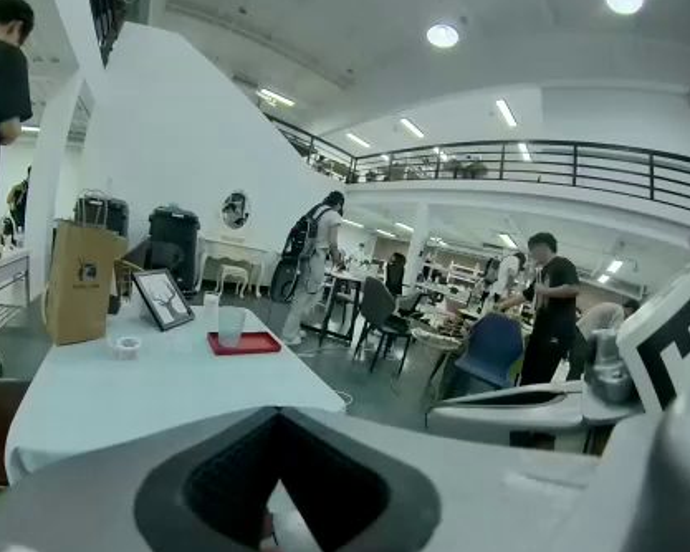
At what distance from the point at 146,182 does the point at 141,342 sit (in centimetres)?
294.0

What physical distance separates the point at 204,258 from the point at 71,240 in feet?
9.32

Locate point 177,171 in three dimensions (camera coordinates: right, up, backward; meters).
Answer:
(-2.033, 1.385, -2.552)

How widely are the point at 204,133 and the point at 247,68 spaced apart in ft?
8.81

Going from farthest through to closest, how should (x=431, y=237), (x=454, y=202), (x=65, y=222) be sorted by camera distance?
(x=431, y=237), (x=454, y=202), (x=65, y=222)

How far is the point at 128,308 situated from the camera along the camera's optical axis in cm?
58.8

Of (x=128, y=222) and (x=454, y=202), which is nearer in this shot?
(x=128, y=222)

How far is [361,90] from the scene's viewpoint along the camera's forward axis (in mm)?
4639

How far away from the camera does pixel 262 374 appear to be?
1.753 feet

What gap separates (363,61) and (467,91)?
1.97 metres

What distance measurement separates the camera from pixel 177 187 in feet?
8.47

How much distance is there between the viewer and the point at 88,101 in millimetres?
1629

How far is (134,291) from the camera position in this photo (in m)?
0.56

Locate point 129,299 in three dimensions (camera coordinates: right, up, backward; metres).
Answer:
(-0.714, -0.080, -0.636)

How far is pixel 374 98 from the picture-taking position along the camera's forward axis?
456.4 centimetres

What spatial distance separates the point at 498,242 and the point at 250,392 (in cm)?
534.8

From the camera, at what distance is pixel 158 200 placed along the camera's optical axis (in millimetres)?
2430

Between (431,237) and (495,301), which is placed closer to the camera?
(495,301)

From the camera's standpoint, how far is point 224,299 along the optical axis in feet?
9.36

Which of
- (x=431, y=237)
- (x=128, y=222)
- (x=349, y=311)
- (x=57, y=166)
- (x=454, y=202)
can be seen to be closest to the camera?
(x=57, y=166)

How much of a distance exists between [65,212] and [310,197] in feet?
12.26

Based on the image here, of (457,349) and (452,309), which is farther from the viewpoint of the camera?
(452,309)

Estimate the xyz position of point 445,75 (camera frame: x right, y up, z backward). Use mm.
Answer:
(1847, 3255, -3580)
